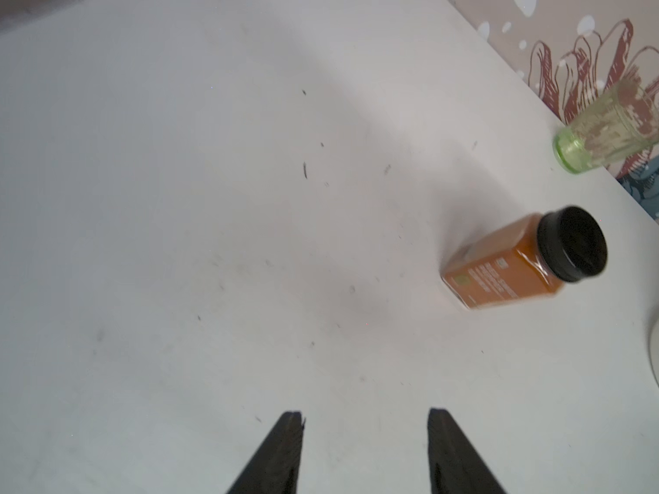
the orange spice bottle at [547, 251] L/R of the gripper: Right.
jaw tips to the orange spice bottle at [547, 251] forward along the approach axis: 9.2 cm.
